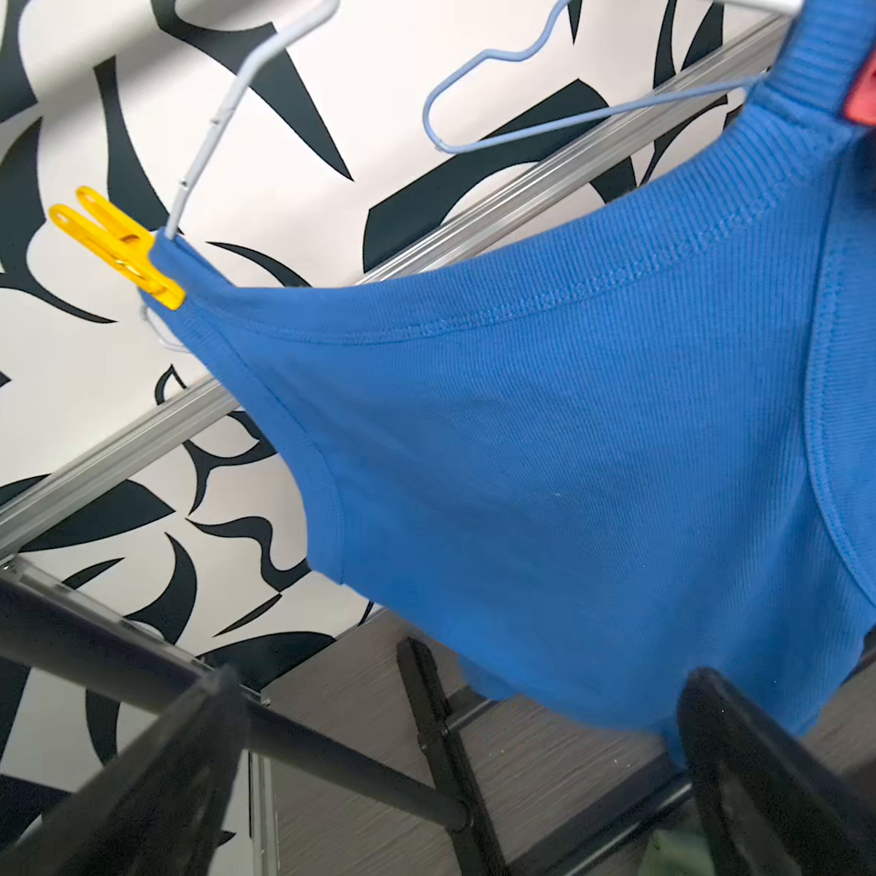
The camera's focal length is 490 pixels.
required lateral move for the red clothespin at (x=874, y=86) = right
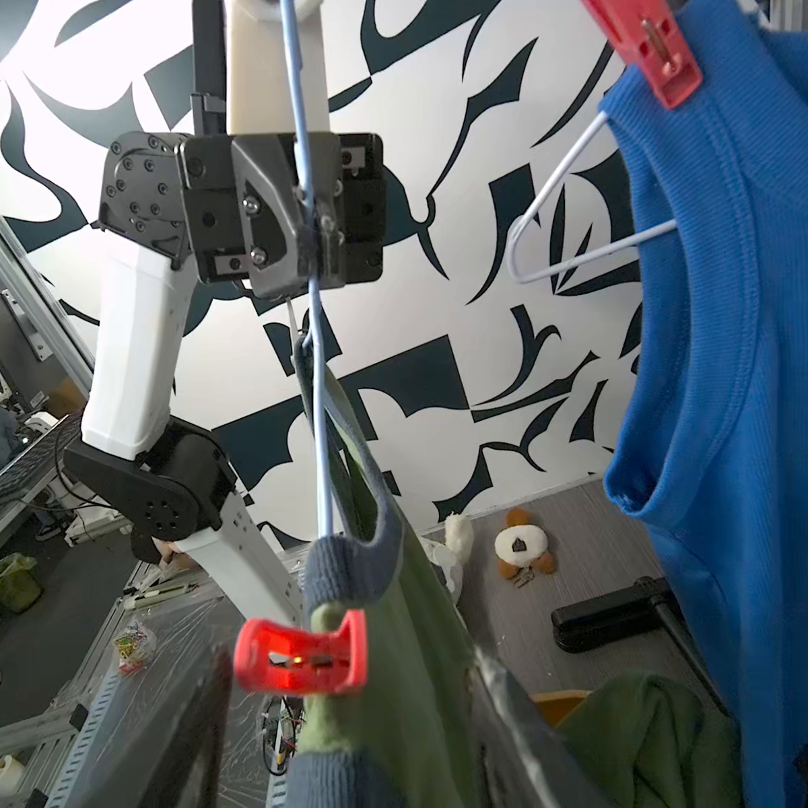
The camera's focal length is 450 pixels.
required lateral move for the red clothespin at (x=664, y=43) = right
